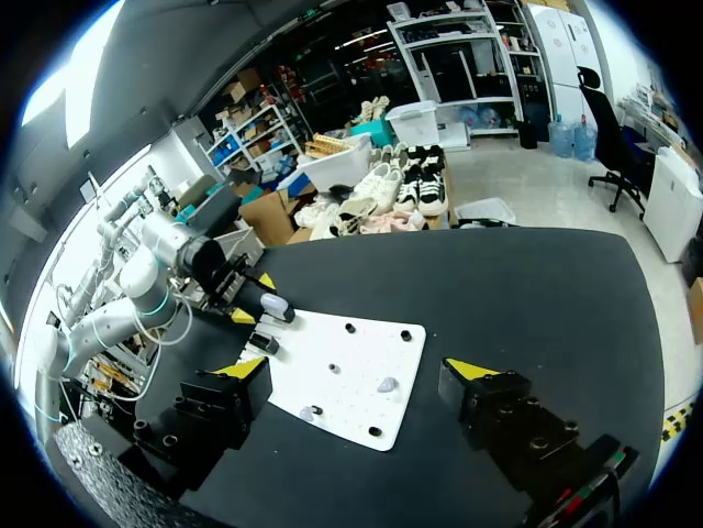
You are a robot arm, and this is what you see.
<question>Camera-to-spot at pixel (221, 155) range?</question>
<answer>3.69 metres</answer>
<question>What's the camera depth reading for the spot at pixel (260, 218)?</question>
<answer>1.63 metres</answer>
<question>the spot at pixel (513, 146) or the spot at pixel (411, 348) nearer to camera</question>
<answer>the spot at pixel (411, 348)</answer>
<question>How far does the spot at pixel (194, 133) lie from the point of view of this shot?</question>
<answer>3.41 metres</answer>
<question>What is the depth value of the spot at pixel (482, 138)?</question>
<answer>2.31 metres</answer>
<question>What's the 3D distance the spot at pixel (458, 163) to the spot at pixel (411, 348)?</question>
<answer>2.44 metres</answer>
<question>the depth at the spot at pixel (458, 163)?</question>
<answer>2.08 metres</answer>
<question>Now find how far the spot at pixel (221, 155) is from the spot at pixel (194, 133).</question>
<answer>1.03 metres</answer>
